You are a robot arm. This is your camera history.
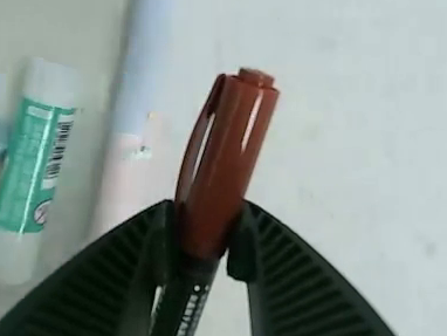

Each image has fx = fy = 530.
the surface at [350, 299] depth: 9.9 cm.
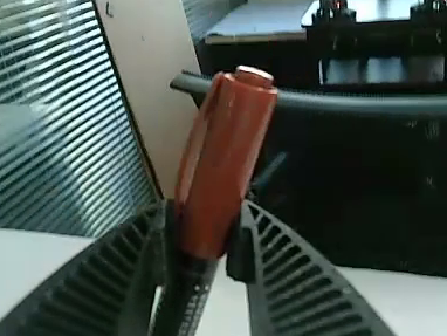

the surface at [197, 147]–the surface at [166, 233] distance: 2.2 cm.
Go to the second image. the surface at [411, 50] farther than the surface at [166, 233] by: 108.6 cm.
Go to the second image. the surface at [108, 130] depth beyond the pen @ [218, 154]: 113.7 cm.
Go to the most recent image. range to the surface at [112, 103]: 127.2 cm.
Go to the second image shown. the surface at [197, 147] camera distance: 13.0 cm.
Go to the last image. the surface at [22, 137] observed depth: 103.1 cm.
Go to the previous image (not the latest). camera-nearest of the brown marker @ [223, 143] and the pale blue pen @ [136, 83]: The brown marker.
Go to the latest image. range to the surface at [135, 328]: 10.1 cm.
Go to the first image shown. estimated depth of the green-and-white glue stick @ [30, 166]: 19.2 cm.
